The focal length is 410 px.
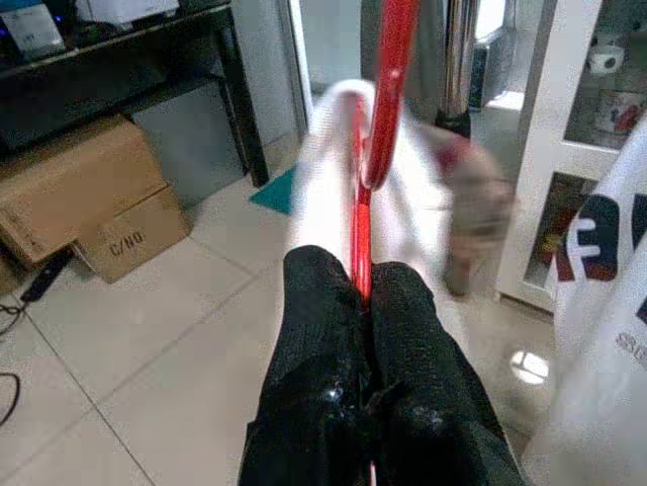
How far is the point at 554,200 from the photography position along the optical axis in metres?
0.798

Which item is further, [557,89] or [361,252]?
[557,89]

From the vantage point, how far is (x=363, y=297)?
80 millimetres

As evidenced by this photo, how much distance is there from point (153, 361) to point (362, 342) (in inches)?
42.93

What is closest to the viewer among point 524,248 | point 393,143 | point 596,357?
point 393,143

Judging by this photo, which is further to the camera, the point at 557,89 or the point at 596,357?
the point at 557,89

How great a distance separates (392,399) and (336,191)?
0.239 feet

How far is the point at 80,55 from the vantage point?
108.9cm

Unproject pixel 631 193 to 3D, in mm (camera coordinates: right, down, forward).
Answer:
(278, -40, 361)

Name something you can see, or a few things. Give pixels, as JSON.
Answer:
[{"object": "red hanger", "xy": [376, 123]}]

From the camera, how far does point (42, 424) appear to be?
0.935 m

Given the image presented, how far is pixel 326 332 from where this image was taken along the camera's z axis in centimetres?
6.6

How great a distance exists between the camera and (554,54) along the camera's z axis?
25.57 inches

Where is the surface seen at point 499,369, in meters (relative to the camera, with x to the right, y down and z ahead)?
(0.389, 0.281, 0.880)

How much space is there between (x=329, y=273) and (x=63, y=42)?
1363mm

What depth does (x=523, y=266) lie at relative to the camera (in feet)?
2.903

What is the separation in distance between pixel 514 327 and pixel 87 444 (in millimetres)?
989

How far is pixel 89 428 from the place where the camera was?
0.913 metres
